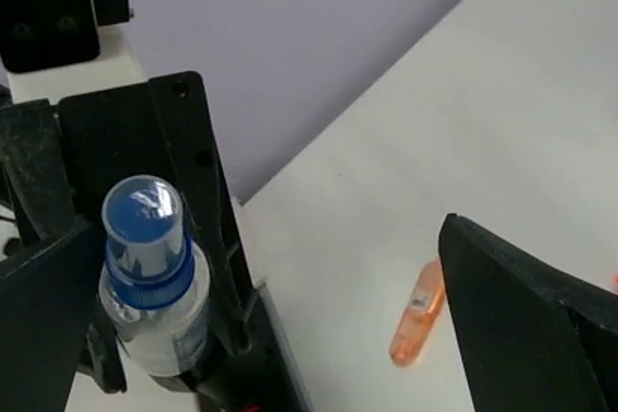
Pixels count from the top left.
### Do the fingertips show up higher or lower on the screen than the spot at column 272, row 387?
higher

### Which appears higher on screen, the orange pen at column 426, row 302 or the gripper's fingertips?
the gripper's fingertips

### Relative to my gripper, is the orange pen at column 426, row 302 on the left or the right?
right

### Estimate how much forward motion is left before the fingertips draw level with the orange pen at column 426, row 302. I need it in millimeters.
128

